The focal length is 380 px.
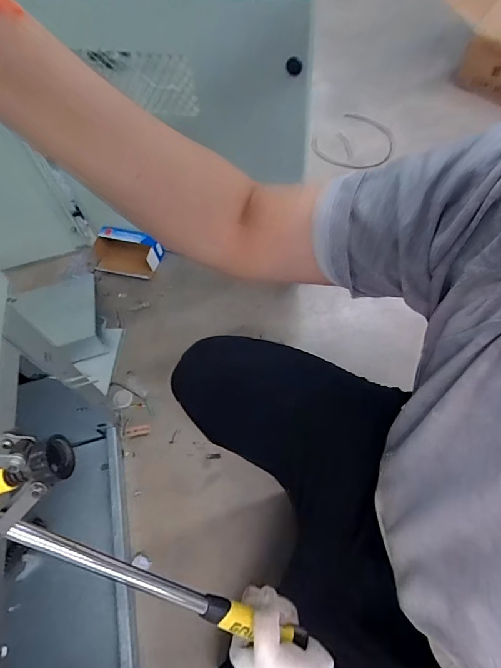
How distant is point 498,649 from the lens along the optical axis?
0.908 ft

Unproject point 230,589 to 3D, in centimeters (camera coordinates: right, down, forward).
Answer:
(-4.5, 57.3, 86.6)

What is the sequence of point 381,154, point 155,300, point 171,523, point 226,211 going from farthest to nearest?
1. point 381,154
2. point 155,300
3. point 171,523
4. point 226,211

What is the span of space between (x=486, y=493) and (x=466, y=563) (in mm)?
79

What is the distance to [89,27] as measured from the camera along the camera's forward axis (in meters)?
0.820

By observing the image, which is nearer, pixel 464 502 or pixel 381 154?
pixel 464 502

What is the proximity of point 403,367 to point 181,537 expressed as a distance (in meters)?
0.737

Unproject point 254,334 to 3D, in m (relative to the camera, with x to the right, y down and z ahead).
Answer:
(0.012, 0.000, 1.235)

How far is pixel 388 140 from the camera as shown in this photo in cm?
175.1

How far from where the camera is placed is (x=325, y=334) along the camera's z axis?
113.7 centimetres

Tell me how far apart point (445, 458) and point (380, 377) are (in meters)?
0.816

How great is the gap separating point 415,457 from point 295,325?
0.807 meters

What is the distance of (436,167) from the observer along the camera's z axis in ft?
0.872

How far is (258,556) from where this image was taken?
0.902 metres

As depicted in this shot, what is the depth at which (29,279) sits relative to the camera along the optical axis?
1.375m

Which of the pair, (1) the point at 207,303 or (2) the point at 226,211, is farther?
(1) the point at 207,303

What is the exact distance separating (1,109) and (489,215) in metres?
0.315

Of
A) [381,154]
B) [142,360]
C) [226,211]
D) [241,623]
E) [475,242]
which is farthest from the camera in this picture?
[381,154]

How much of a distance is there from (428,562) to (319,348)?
790 millimetres

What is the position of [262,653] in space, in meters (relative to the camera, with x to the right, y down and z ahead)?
(0.011, 0.313, 0.379)

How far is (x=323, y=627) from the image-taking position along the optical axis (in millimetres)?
539

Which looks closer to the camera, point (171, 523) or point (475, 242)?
point (475, 242)

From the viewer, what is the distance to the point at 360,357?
1.123 meters
